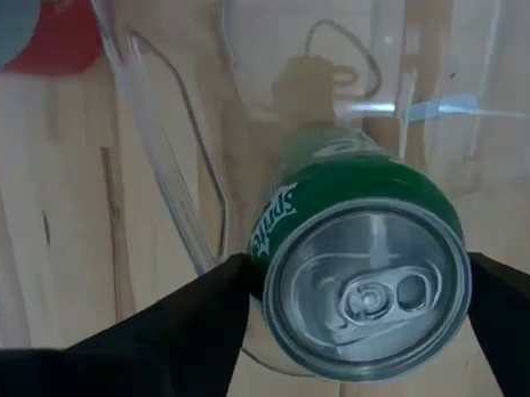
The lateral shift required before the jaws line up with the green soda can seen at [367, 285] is 3 mm right.
